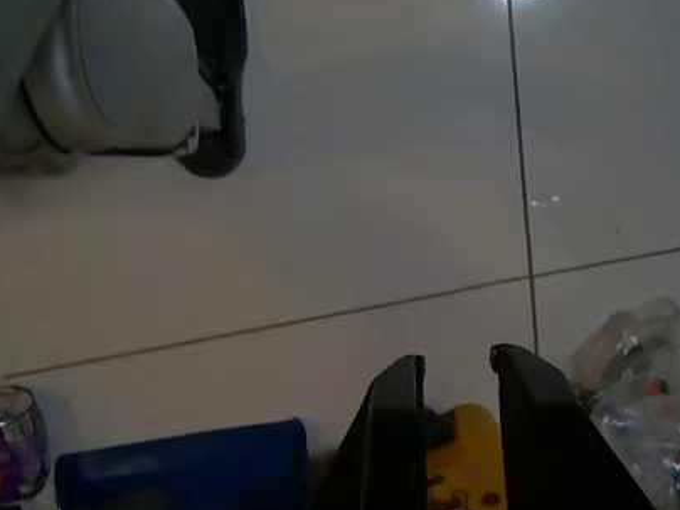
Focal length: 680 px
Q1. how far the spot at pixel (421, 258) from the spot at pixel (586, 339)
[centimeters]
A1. 19.1 centimeters or so.

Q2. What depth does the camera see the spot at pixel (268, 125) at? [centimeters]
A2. Looks like 60.7 centimeters.

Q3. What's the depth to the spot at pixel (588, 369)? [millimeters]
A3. 671 millimeters or so.

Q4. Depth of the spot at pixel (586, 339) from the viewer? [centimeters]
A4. I'd estimate 67.2 centimeters.

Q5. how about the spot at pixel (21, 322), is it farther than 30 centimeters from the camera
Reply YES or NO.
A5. YES

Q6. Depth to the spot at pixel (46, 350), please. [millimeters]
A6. About 669 millimeters.

